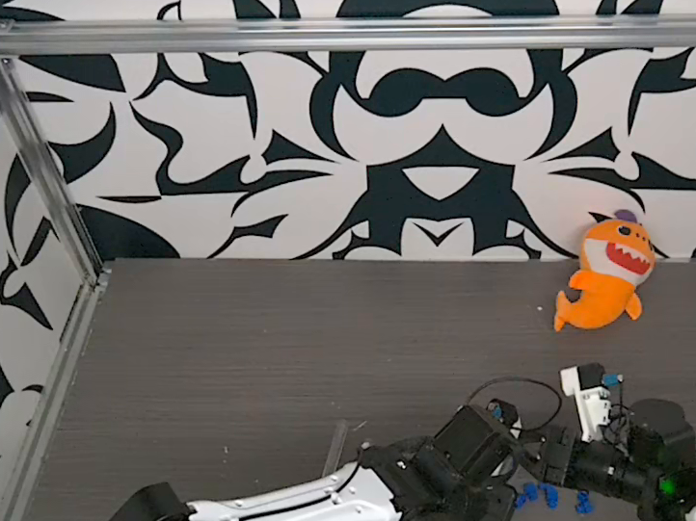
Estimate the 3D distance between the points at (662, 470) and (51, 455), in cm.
79.9
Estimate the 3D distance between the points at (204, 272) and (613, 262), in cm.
68.6
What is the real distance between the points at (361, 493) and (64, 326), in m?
0.842
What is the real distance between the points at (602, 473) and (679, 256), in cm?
63.1
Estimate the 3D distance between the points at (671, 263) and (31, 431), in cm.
107.7
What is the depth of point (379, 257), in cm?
128.4
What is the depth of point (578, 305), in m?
1.141
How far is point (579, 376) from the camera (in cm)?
85.8
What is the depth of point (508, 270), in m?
1.259
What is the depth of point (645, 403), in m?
0.760
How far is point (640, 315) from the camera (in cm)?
117.0
